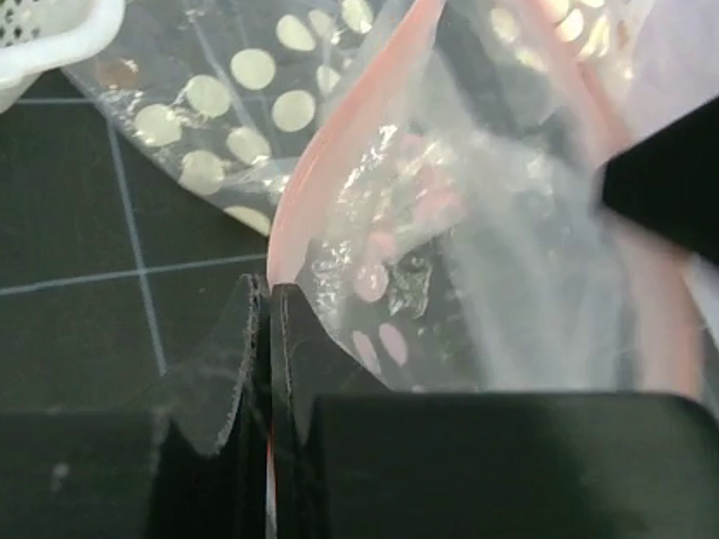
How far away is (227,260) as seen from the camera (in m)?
0.385

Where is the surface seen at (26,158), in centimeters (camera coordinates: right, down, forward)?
(-17.8, -5.9, 34.3)

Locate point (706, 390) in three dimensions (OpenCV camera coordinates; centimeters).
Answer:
(26.1, 9.1, 55.0)

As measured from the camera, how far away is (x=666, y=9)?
25.22 inches

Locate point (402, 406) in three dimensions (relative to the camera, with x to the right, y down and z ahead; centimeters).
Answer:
(0.2, 0.7, 3.7)

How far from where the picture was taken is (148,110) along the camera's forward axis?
0.387 metres

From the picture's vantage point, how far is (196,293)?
0.368m

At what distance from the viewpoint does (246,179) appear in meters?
0.403

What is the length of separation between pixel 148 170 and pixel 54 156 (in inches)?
2.04

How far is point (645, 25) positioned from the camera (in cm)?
65.8

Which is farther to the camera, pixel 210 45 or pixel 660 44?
pixel 660 44

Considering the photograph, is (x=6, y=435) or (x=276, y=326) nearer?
(x=6, y=435)

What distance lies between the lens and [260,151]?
1.355 feet

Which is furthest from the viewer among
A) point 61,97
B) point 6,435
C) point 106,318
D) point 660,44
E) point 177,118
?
point 660,44

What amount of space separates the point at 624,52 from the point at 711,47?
0.228 ft

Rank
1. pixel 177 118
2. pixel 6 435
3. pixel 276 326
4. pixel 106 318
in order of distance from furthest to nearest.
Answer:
1. pixel 177 118
2. pixel 106 318
3. pixel 276 326
4. pixel 6 435

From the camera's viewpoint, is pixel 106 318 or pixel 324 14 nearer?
pixel 106 318

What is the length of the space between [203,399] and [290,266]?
0.069 m

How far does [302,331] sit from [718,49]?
62.7cm

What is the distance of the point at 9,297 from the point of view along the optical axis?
0.317m

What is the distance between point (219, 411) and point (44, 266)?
288mm

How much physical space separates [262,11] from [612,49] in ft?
1.057

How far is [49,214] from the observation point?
0.340 m
